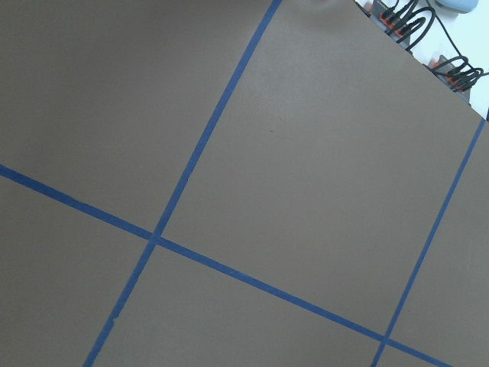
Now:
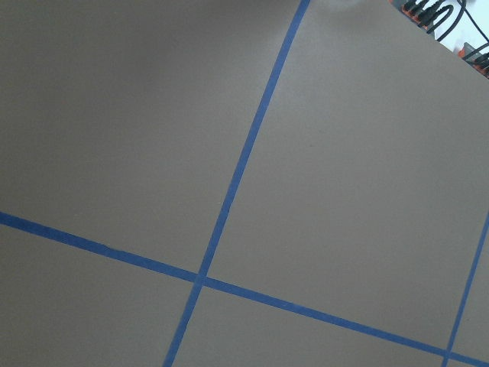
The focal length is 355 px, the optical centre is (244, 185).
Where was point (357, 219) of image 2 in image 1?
[309, 204]
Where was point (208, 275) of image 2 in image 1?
[162, 236]
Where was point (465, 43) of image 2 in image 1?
[441, 56]
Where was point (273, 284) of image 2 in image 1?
[222, 252]
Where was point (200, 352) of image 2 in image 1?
[148, 304]
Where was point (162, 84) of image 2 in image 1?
[136, 59]
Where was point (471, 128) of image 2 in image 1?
[428, 133]
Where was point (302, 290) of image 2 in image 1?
[249, 261]
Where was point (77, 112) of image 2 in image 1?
[57, 75]
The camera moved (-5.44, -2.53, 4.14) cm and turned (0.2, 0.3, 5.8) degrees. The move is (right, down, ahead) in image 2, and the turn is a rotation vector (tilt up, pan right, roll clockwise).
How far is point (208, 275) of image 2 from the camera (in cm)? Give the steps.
Same point in image 1: (162, 236)
Lens distortion: small
Without the rotation = (162, 236) rotated by (-0.2, -0.3, -5.8) degrees = (166, 245)
Disparity in x = 166 − 208 = -42 px
Pixels from centre = 166 − 244 = -78 px
Depth = (focal length × move right − pixels from centre × move ahead) ÷ disparity = (355 × (-5.44) − (-78) × 4.14) ÷ (-42) = (-1931.2 − (-322.92)) ÷ (-42) = -1608.28 ÷ (-42) = 38.3 cm
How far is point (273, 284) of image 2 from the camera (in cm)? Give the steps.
Same point in image 1: (222, 252)
Lens distortion: small
Without the rotation = (222, 252) rotated by (-0.2, -0.3, -5.8) degrees = (227, 255)
Disparity in x = 227 − 273 = -46 px
Pixels from centre = 227 − 244 = -17 px
Depth = (focal length × move right − pixels from centre × move ahead) ÷ disparity = (355 × (-5.44) − (-17) × 4.14) ÷ (-46) = (-1931.2 − (-70.38)) ÷ (-46) = -1860.82 ÷ (-46) = 40.5 cm
